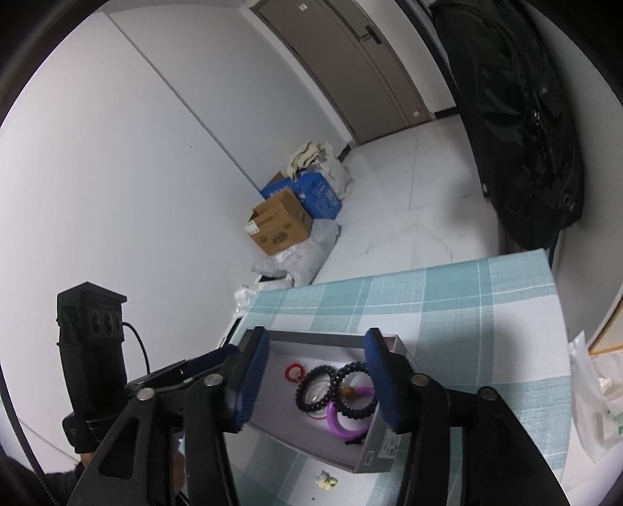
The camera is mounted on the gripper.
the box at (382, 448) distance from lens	4.8 inches
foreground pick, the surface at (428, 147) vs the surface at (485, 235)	The surface at (485, 235)
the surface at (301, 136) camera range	67.2 inches
